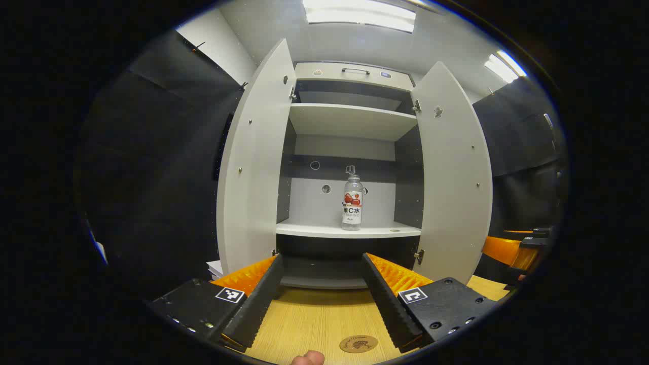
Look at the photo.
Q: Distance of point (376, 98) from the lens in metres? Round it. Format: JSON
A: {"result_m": 0.56}
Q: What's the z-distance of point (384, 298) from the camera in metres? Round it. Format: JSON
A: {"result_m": 0.07}
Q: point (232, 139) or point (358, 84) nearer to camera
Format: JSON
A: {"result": "point (232, 139)"}
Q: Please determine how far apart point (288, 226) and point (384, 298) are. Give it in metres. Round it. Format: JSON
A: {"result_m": 0.42}
